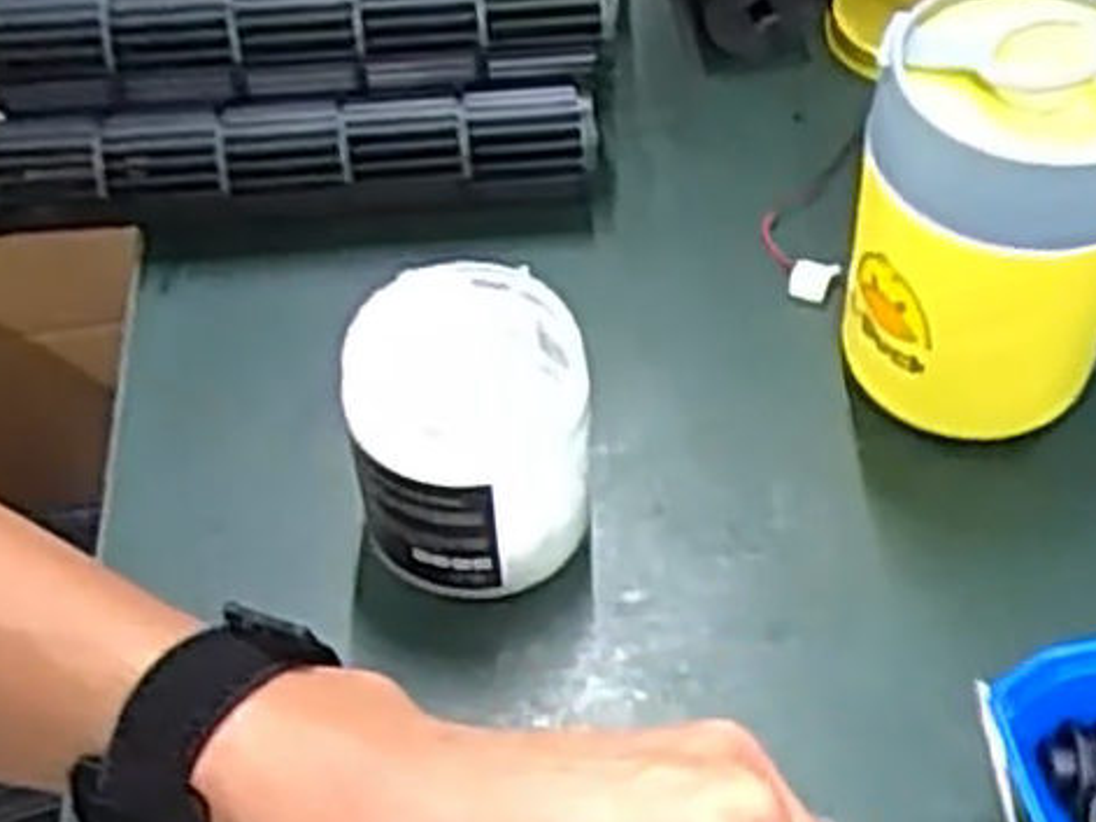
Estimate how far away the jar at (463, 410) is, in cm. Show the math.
Edge pixels: (463, 261), (463, 599)
Actual span ~ 10.6 cm
Apparent span = 599 - 261 = 338 px
Focal length ~ 1630 px
Depth = focal length * actual span / apparent span = 1630 * 10.6 / 338 = 51.1 cm
